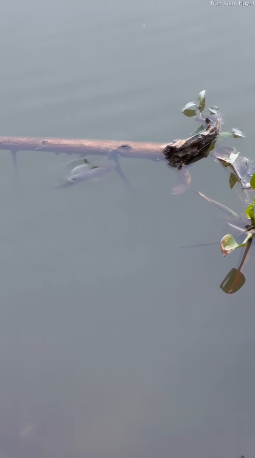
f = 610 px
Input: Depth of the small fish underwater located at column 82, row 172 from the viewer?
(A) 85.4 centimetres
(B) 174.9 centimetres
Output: (B)
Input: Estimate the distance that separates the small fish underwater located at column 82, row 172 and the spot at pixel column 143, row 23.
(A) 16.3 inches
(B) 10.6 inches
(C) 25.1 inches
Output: (C)
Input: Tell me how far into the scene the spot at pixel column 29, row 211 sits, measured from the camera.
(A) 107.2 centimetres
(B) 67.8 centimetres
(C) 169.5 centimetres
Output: (C)
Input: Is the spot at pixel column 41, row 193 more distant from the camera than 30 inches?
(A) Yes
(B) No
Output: (A)
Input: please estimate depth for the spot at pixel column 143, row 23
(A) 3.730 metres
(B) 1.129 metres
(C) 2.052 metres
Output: (C)
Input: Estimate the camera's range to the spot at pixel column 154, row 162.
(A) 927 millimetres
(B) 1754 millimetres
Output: (B)
